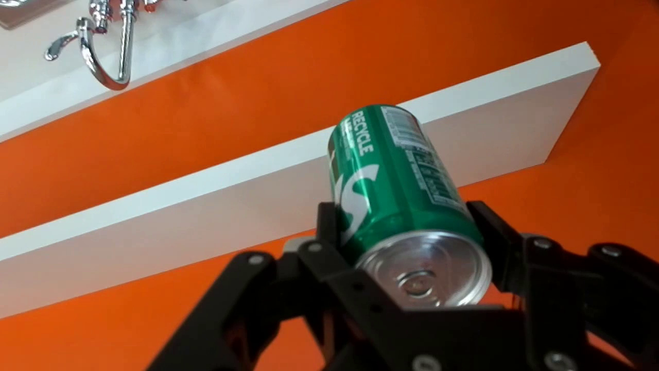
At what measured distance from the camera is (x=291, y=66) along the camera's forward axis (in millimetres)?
673

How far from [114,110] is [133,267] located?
397mm

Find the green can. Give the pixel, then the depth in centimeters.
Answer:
(404,198), 14.0 centimeters

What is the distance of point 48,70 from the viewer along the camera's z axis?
0.815 meters

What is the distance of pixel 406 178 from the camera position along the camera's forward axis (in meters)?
0.149

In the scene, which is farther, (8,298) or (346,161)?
(8,298)

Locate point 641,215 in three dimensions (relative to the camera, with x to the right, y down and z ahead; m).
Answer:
(0.348, 0.039, 0.425)

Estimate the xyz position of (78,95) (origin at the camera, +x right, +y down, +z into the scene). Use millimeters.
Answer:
(-535, -181, 791)

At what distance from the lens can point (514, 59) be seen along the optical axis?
0.557m

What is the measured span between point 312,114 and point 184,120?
0.256m

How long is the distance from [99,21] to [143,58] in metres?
0.104

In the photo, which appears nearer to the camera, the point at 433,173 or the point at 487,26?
the point at 433,173

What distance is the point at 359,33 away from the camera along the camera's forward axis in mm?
657

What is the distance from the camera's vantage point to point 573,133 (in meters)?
0.476

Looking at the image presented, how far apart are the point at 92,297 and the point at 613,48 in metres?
0.849

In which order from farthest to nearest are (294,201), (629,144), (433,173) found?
(629,144), (294,201), (433,173)

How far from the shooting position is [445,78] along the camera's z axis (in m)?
0.580

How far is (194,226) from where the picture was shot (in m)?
0.424
